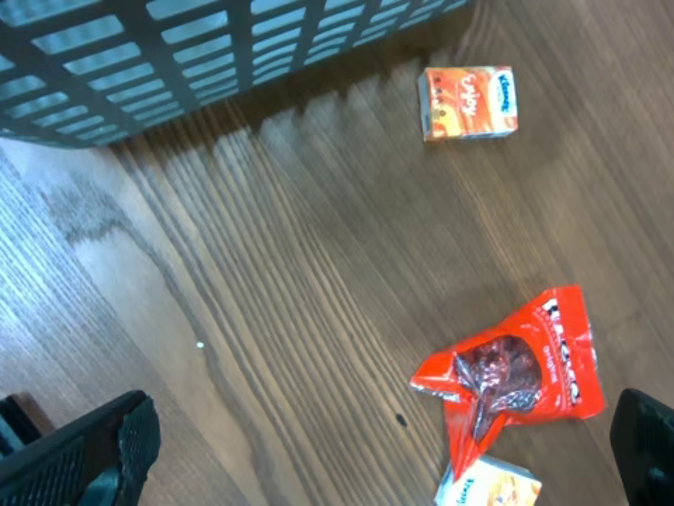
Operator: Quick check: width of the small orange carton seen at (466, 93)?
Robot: 2.1 in
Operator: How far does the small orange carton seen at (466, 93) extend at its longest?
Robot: 3.1 in
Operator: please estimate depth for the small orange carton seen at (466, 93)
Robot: 13.9 in
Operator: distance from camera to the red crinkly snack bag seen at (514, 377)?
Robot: 13.6 in
